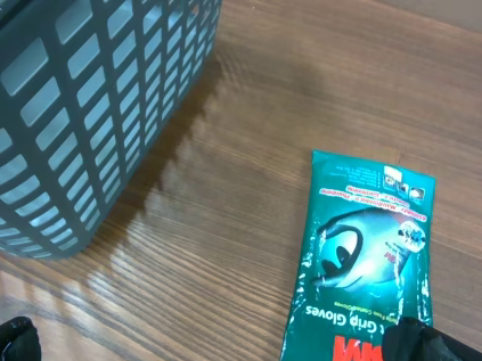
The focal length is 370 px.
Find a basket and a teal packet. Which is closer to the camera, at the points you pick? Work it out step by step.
Basket: pixel (17, 95), depth ≈ 16.3 cm
Teal packet: pixel (361, 284), depth ≈ 35.3 cm
Depths: 16.3 < 35.3
Closer to the camera: basket
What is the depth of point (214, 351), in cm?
33.5
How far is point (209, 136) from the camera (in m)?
0.440
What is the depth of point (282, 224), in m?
0.395
